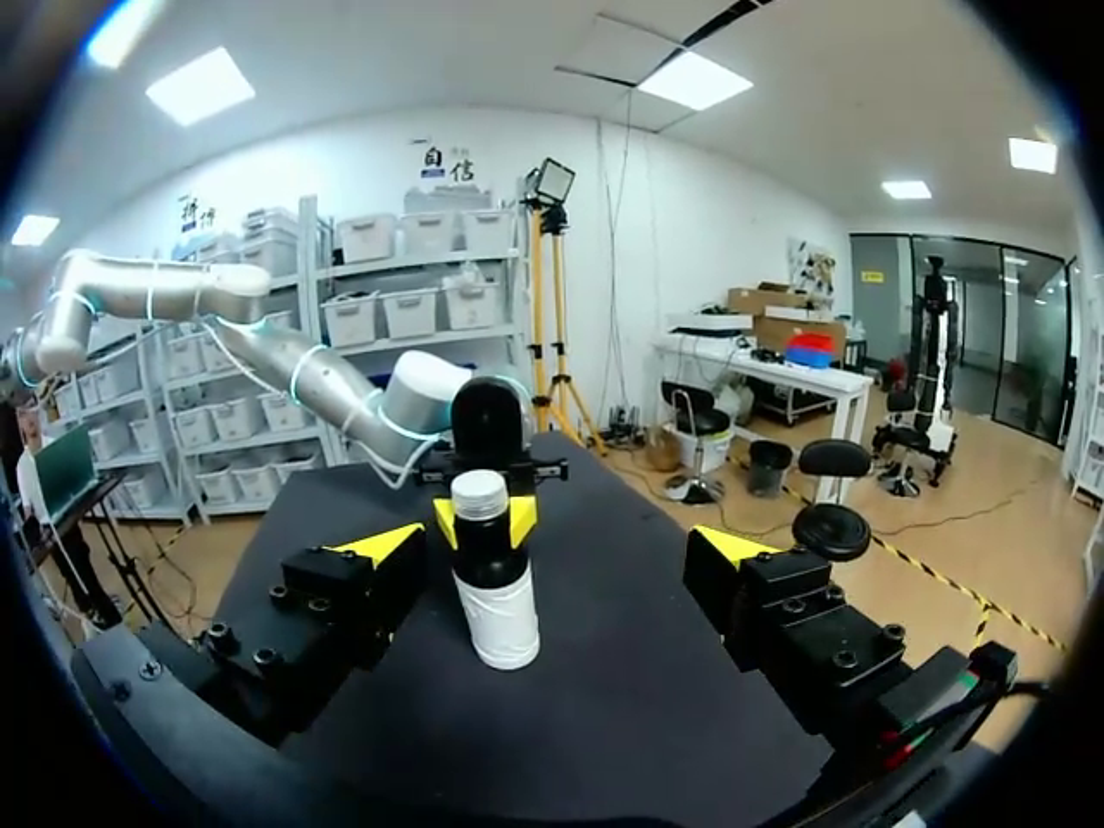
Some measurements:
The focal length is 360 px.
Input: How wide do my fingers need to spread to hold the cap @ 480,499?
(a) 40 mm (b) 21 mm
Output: (a) 40 mm
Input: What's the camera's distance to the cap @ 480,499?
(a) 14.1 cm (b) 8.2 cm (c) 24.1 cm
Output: (c) 24.1 cm
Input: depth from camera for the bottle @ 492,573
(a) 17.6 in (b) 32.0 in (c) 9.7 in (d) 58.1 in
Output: (c) 9.7 in
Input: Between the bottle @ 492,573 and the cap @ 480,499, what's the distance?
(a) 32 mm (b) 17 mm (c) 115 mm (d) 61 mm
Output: (d) 61 mm
